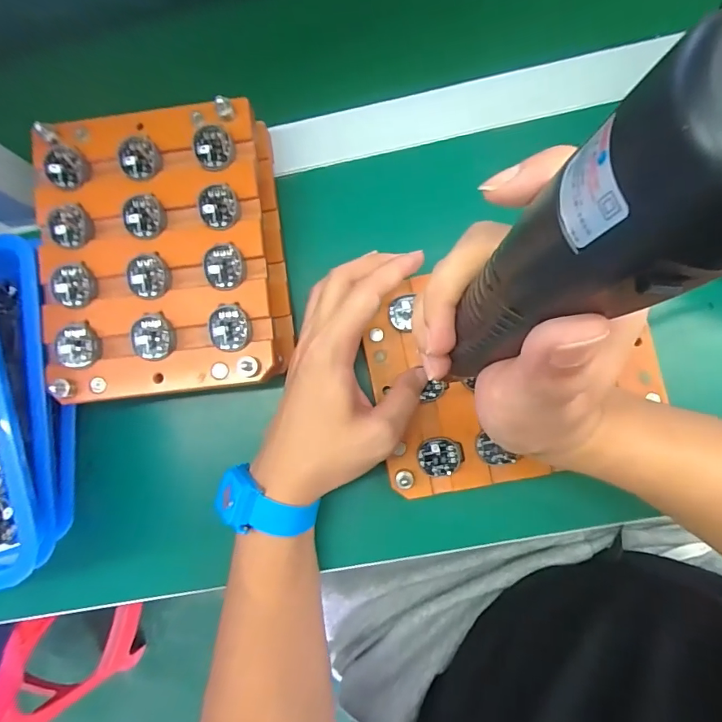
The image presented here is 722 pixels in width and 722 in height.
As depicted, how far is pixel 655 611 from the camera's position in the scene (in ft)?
0.968

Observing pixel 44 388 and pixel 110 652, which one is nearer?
pixel 44 388

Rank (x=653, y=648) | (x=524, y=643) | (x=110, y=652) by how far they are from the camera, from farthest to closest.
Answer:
(x=110, y=652) → (x=524, y=643) → (x=653, y=648)

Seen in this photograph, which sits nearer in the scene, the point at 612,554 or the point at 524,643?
the point at 524,643

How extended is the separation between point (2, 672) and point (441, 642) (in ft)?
2.363

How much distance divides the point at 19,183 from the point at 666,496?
0.452 metres

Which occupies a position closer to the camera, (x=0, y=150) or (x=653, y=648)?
(x=653, y=648)

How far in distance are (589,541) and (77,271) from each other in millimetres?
445

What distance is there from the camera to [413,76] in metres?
0.578

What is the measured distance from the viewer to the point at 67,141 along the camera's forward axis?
30.7 cm

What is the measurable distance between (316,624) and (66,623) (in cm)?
119.3

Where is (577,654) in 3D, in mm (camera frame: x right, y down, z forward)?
(131, 178, 276)

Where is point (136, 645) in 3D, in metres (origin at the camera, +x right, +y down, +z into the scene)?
(-0.521, 0.659, 1.054)

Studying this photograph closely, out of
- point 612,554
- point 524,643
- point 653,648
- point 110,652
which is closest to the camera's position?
point 653,648

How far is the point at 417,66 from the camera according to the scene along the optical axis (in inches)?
22.56

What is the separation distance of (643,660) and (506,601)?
113 mm

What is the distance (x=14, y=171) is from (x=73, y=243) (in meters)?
0.090

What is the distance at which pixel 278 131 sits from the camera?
14.06 inches

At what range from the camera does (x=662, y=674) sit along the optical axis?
0.804 ft

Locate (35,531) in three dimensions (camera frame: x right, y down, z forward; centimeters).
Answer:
(-18.5, 9.7, 25.8)

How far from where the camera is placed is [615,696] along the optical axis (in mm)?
241

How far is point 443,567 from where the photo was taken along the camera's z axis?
0.392 meters

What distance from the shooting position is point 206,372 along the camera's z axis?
286 millimetres
